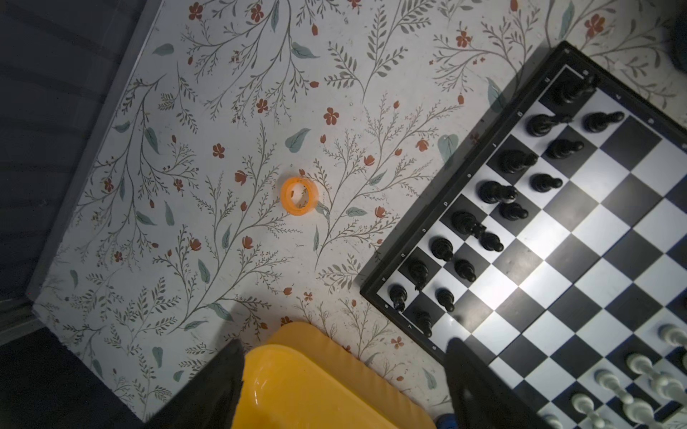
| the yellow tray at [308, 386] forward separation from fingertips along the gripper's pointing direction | 12 cm |
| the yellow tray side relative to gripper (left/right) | left |
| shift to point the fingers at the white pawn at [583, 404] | 23 cm right / 16 cm down |
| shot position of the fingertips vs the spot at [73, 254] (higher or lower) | lower |
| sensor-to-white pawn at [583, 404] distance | 23 cm |
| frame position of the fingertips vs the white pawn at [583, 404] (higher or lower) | higher |
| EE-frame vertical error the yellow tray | 22 cm down |
